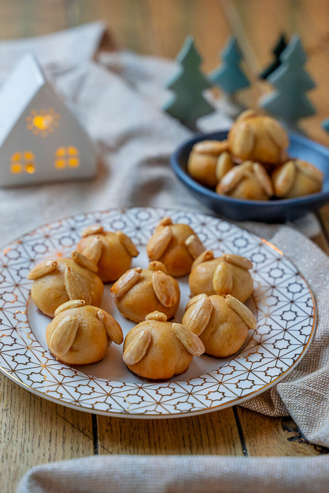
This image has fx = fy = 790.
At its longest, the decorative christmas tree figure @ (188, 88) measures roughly 3.1 in.
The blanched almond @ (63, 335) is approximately 0.5 in in width.
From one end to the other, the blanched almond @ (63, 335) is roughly 0.9 in.
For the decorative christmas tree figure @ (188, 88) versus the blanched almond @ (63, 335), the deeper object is the decorative christmas tree figure.
